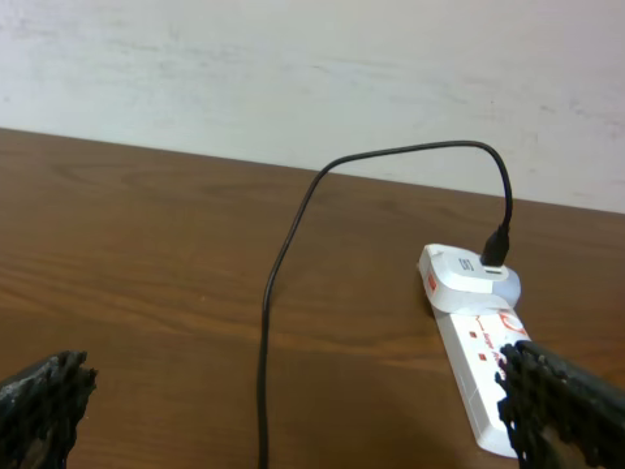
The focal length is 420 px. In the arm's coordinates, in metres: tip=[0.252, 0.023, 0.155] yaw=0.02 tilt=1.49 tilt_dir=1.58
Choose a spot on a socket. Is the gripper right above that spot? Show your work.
Socket: pixel (473, 345)
Where the gripper would land: below the picture
Gap right in the picture ≈ 0.150 m
Gap up in the picture ≈ 0.161 m
Picture right, in the arm's axes = (cos(yaw), sin(yaw)) = (cos(0.02), sin(0.02)) = (1.000, 0.020)
Picture up, in the arm's axes = (-sin(yaw), cos(yaw)) = (-0.020, 1.000)
Move = gap right × picture right + gap up × picture up = 0.150 × (1.000, 0.020) + 0.161 × (-0.020, 1.000) = (0.147, 0.164) m
Goal = tip + move = (0.252, 0.023) + (0.147, 0.164) = (0.399, 0.187) m
Length of the move = √(0.147² + 0.164²) = 0.220 m
Lined up (within 0.02 m)? 0.220 ≥ 0.02, so no
